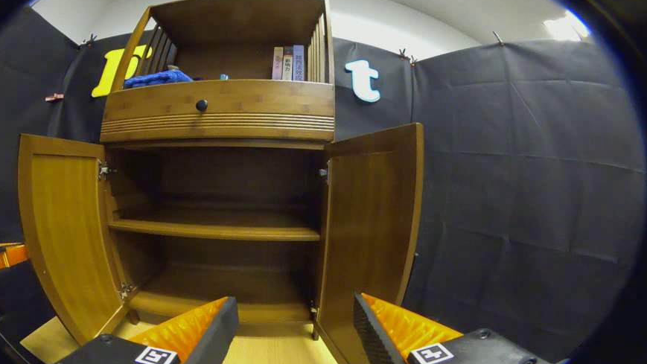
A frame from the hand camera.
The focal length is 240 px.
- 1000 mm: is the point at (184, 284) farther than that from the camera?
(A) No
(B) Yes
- A
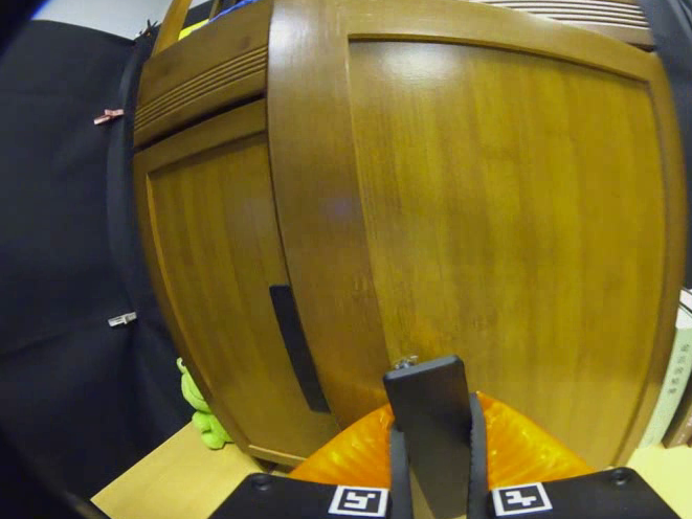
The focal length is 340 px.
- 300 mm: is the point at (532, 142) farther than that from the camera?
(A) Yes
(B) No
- B
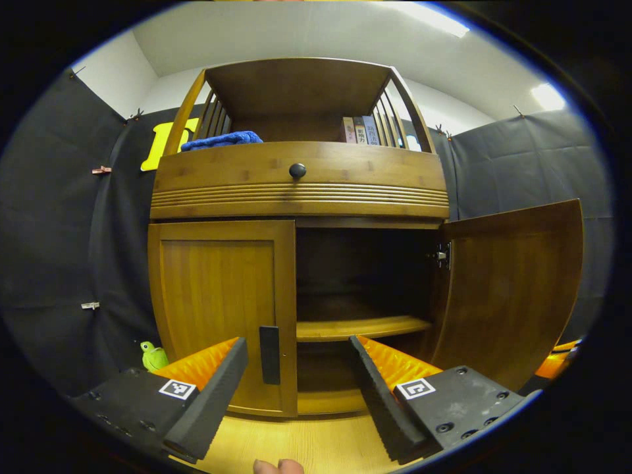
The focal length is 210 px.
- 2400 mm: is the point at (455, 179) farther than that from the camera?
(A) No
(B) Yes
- A
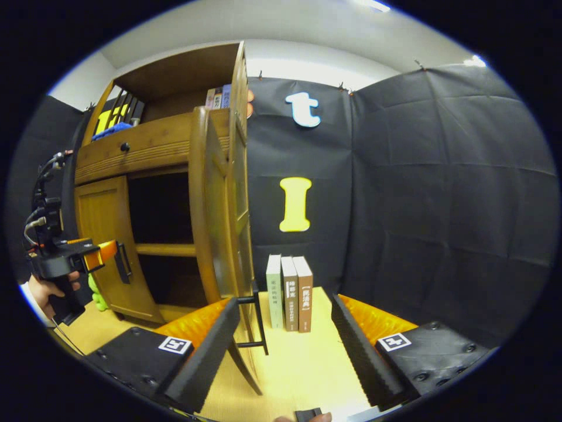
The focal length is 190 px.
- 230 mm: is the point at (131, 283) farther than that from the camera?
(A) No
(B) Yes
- B
